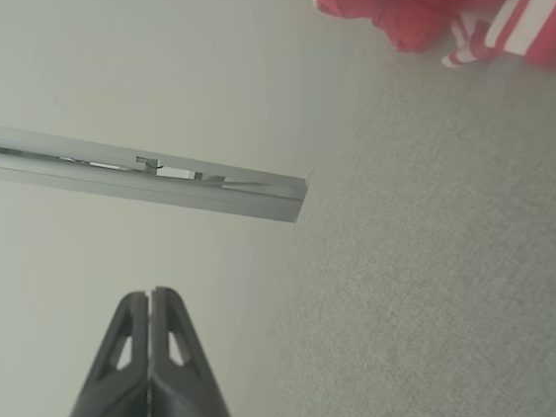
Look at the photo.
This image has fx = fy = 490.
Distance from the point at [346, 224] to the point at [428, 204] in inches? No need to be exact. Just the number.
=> 3
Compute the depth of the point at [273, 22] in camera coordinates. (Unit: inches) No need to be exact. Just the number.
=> 27
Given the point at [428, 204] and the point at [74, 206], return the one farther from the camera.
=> point at [74, 206]
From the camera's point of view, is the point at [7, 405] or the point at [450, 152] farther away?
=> point at [7, 405]
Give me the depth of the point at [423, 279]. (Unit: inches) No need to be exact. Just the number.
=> 9
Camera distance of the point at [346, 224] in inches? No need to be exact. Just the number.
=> 13
